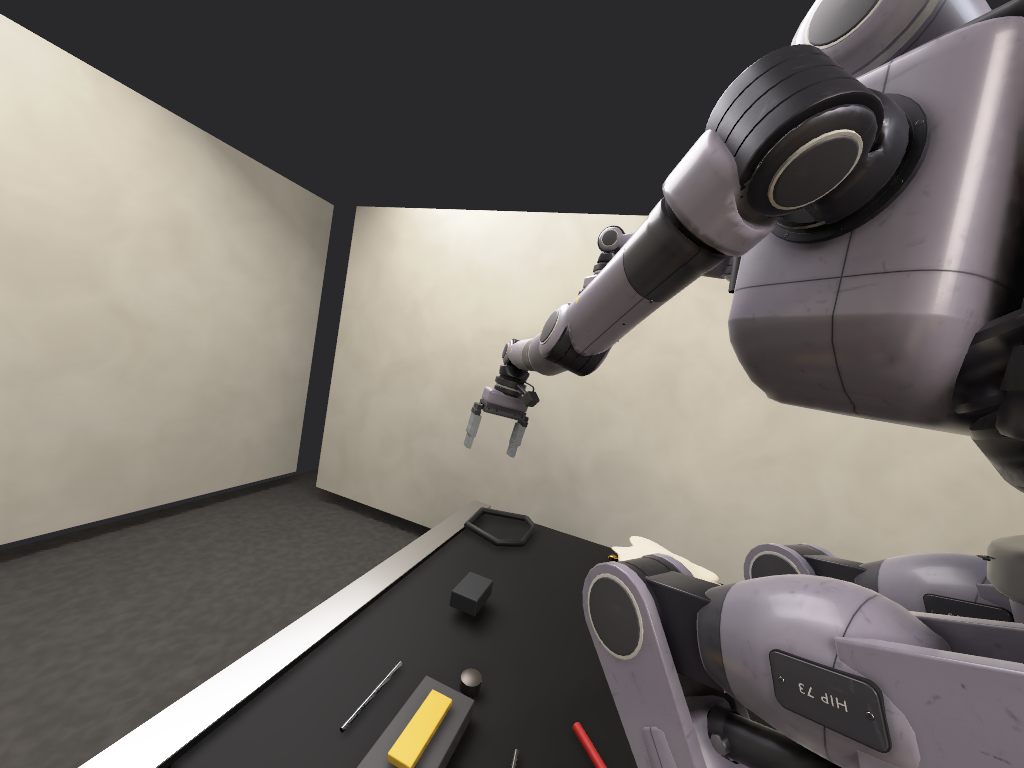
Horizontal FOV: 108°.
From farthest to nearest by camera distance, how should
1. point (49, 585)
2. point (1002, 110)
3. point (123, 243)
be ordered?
1. point (123, 243)
2. point (49, 585)
3. point (1002, 110)

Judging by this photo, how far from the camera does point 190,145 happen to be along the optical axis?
2.069 meters

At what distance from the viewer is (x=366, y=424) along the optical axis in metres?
2.737

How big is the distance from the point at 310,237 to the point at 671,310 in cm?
264.2

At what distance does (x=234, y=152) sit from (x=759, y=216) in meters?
3.008

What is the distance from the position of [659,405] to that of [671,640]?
5.915ft

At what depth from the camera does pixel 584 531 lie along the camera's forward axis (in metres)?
2.203

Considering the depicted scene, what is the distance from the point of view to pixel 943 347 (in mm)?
272

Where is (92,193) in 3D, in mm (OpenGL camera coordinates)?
(-1974, 896, -1759)

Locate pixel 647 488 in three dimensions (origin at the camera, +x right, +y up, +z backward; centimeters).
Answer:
(75.6, -58.3, -208.6)

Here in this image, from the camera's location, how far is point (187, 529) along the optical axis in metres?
2.228

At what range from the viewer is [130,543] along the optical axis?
2.014 meters

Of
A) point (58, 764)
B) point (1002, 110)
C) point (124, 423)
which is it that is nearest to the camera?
point (1002, 110)

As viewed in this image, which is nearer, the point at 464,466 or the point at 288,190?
the point at 464,466

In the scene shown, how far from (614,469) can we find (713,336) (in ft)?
2.947

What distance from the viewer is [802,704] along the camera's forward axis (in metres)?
0.265

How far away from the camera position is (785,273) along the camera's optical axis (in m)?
0.353

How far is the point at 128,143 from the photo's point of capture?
184.0 centimetres

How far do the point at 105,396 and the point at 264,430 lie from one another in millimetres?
941

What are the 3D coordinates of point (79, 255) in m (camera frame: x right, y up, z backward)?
(-2.032, 0.604, -1.757)

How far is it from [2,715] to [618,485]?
2413 millimetres

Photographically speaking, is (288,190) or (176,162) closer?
(176,162)
